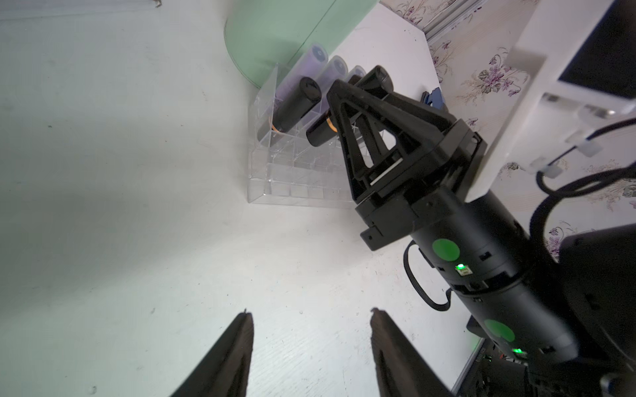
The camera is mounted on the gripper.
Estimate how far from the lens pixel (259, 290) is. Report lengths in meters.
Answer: Around 0.207m.
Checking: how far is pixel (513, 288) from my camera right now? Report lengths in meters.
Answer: Around 0.119m.
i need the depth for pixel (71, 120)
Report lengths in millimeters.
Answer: Around 153mm.
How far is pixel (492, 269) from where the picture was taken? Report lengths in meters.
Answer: Around 0.122m.
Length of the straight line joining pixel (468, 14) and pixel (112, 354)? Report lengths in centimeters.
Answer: Around 93.5cm.
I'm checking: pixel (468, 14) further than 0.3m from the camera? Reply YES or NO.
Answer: YES.
